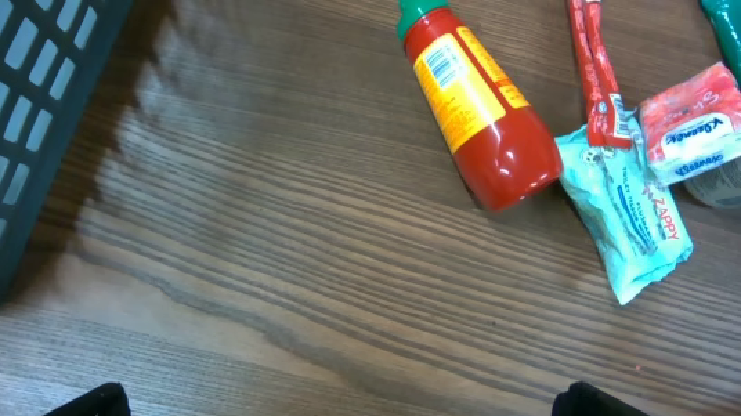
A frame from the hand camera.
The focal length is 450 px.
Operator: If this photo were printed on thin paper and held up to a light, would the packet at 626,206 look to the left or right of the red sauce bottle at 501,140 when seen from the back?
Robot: Left.
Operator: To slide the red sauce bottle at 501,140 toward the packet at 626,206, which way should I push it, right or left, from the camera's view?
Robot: Right.
